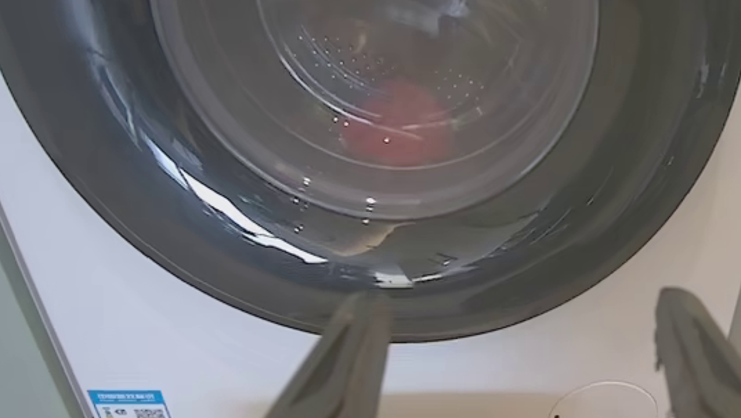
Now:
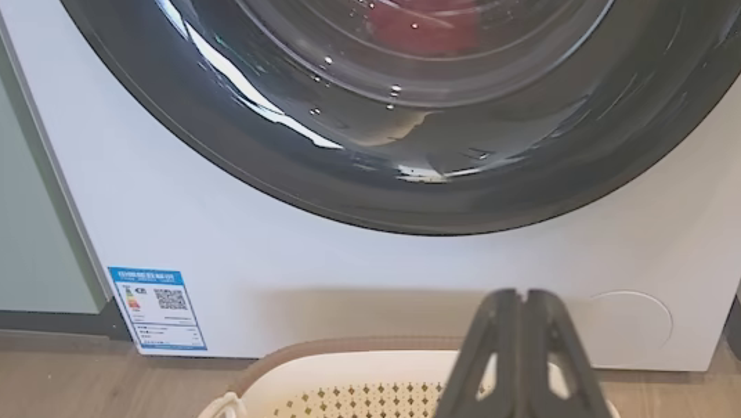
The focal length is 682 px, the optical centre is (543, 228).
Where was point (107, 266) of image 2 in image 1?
[86, 389]
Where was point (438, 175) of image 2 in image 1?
[407, 280]
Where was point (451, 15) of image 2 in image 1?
[421, 128]
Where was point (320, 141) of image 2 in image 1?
[306, 257]
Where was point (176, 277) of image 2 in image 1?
[156, 396]
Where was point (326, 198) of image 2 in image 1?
[306, 312]
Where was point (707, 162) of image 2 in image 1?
[678, 252]
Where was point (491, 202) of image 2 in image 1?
[469, 306]
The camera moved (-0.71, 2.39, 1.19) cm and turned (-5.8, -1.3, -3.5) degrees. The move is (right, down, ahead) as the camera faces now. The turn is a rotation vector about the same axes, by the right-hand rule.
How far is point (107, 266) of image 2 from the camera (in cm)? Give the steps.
In image 1: (86, 389)
Lens distortion: too large to triangulate
Depth: about 62.2 cm
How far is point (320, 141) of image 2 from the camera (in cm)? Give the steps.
In image 1: (306, 257)
Lens distortion: small
With the camera's turn undone = (306, 257) rotated by (5.8, 1.3, 3.5) degrees = (324, 174)
Parallax in y = 174 - 141 = 33 px
Pixels from centre = 174 - 228 = -54 px
Depth = (focal length * move down - pixels from centre * move ahead) / parallax = (682 * 2.39 - (-54) * 1.19) / 33 = (1629.98 - (-64.26)) / 33 = 1694.24 / 33 = 51.3 cm
